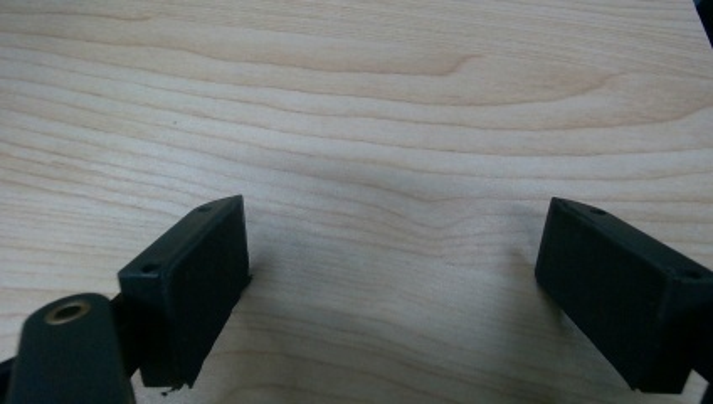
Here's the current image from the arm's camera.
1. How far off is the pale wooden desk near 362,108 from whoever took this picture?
approximately 12.8 cm
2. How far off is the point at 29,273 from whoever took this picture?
approximately 10.2 cm
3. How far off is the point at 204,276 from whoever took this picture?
approximately 6.8 cm
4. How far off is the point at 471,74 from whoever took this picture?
approximately 13.5 cm
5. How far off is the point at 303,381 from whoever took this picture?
approximately 8.9 cm
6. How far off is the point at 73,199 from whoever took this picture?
approximately 11.3 cm
